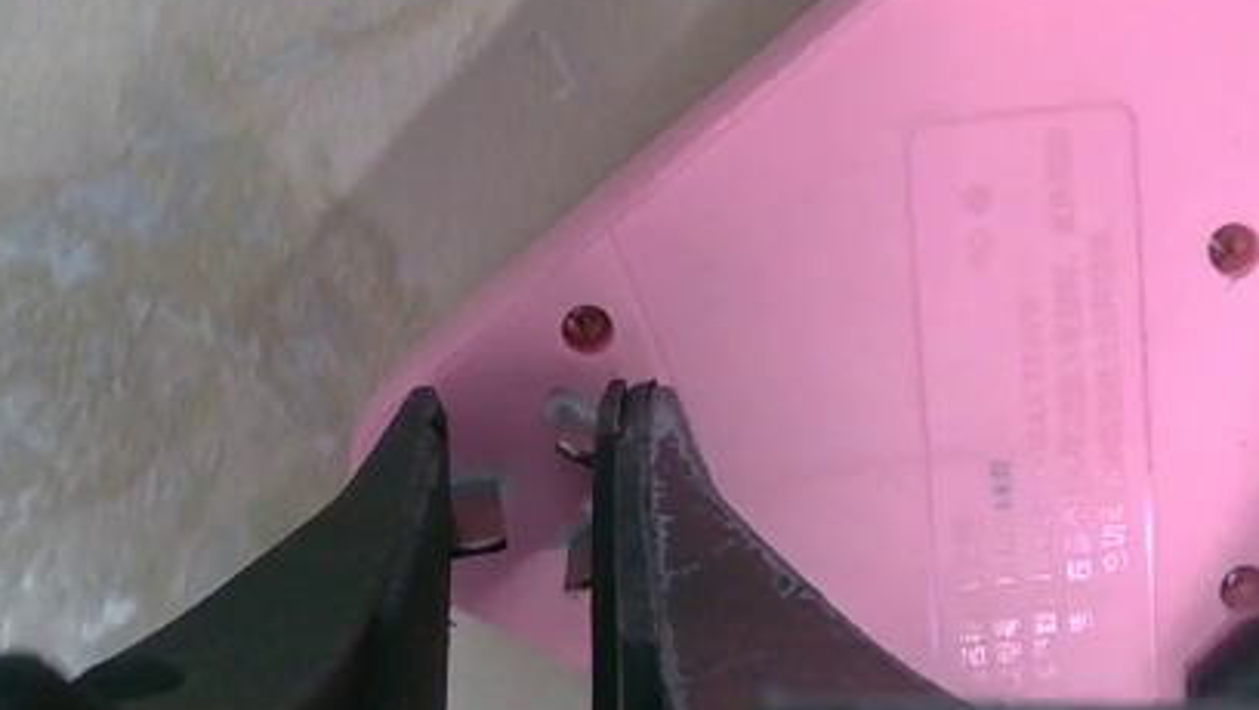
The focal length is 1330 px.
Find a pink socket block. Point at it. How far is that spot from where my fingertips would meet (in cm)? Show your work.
Where the fingertips would meet: at (553, 408), depth ≈ 14.8 cm
Pink socket block: at (955, 254), depth ≈ 15.5 cm
Forward = object depth − fingertip depth = 15.5 − 14.8 = 0.7 cm
Right of the fingertips ≈ 4.6 cm
Down from the fingertips ≈ -1.7 cm
Distance = √(forward² + right² + down²) = √(0.7² + 4.6² + (-1.7)²) = 5.0 cm
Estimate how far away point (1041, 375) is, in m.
0.157
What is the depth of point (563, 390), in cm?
15.5
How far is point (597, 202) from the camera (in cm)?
16.2
